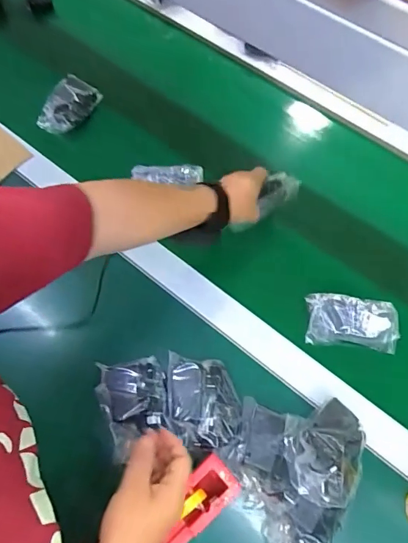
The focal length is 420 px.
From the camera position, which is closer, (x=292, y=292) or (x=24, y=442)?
(x=24, y=442)

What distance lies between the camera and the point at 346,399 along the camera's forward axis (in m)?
0.559

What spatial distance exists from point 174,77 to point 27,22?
1.085ft

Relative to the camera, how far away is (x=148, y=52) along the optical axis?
1.013m

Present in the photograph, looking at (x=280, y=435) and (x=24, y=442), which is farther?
(x=280, y=435)

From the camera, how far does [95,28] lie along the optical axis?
1.042 metres

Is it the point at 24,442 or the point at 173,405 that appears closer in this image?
the point at 24,442

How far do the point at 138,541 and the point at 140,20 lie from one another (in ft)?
3.304

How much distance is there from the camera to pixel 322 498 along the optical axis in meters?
0.473

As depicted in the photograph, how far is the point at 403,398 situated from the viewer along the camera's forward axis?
2.314 ft

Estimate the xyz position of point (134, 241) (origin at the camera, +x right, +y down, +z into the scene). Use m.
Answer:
(-0.081, -0.035, 0.490)

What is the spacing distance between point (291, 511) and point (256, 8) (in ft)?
1.612

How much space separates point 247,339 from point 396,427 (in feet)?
0.729

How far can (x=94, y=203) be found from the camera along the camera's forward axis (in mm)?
439

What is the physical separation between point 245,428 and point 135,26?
0.912 metres

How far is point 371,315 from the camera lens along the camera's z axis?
59.1 cm

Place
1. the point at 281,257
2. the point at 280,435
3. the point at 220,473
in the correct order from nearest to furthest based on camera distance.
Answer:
the point at 220,473 → the point at 280,435 → the point at 281,257

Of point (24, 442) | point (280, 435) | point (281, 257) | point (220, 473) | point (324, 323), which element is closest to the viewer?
point (24, 442)

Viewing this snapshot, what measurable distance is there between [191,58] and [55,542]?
92.0 centimetres

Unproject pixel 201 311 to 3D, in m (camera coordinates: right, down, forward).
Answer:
(-0.003, 0.058, 0.619)

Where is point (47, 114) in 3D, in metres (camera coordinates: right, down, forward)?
(-0.276, -0.278, 0.749)

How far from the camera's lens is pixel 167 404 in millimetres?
542

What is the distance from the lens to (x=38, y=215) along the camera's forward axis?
0.358m
